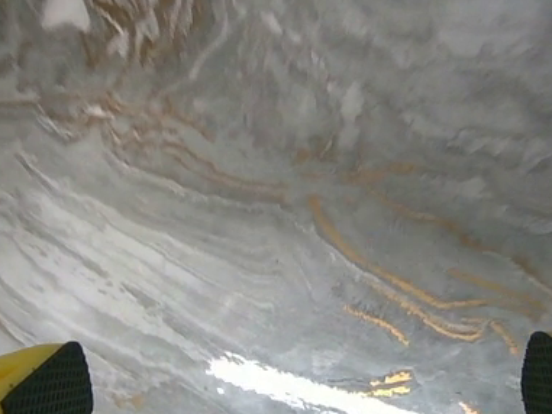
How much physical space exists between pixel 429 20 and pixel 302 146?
45 mm

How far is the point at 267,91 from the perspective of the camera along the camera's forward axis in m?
0.151

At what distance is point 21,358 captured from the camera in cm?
8.8

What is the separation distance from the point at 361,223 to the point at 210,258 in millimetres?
47

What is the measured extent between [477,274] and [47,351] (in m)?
0.091

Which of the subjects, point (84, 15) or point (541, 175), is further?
point (84, 15)

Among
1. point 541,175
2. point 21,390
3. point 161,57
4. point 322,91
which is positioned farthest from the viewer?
point 161,57

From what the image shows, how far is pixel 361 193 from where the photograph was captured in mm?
142

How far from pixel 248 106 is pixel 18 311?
0.115 m

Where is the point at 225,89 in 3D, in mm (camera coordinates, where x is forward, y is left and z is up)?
(157, 14, 33)

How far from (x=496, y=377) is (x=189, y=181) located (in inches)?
3.74

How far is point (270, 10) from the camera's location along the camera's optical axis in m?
0.148

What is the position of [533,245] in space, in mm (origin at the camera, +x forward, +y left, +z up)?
(124, -57, -8)

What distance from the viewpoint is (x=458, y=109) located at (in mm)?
129

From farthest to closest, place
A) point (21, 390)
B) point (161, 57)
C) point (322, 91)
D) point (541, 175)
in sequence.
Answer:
point (161, 57) → point (322, 91) → point (541, 175) → point (21, 390)

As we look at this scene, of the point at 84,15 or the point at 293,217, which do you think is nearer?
the point at 293,217

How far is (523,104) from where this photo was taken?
12.2 centimetres

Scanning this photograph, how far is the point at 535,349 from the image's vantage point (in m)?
0.092

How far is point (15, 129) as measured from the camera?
197 millimetres

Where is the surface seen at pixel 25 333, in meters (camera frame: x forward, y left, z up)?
(0.203, 0.086, -0.043)

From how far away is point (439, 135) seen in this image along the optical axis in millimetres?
131

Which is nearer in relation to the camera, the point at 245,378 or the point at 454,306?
the point at 454,306
